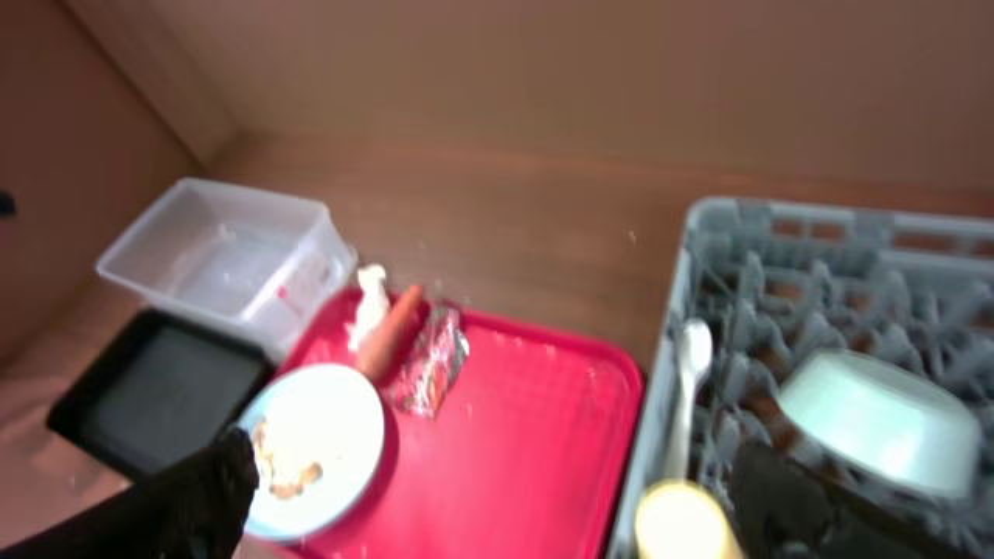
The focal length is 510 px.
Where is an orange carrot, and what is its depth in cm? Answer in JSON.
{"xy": [378, 348], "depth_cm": 56.2}
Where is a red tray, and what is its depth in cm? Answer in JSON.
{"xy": [494, 483], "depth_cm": 47.3}
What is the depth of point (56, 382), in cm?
70.7
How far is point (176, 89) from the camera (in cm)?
89.9
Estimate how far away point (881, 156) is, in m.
0.553
